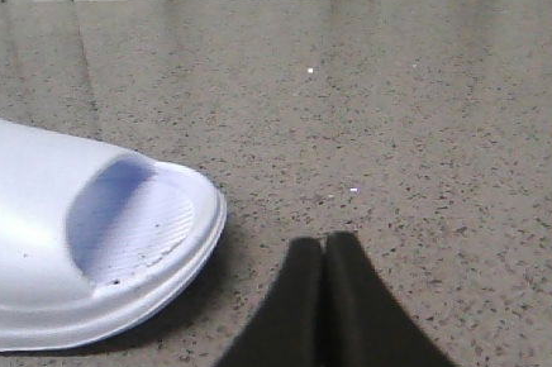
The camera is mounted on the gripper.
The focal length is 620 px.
Which of the slipper and the ribbed footbed @ (131, 218) sits nearer to my fingertips? slipper
